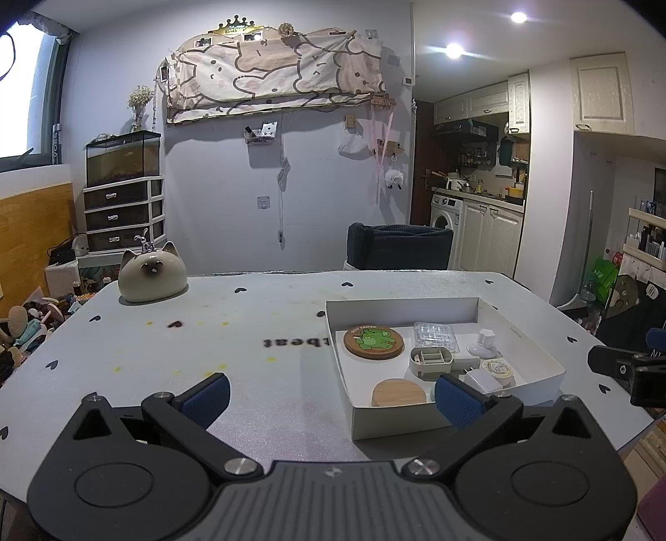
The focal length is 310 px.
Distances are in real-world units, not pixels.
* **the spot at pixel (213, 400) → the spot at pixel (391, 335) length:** 42 cm
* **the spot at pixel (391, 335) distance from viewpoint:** 51 cm
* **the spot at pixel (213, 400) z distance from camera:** 11 cm
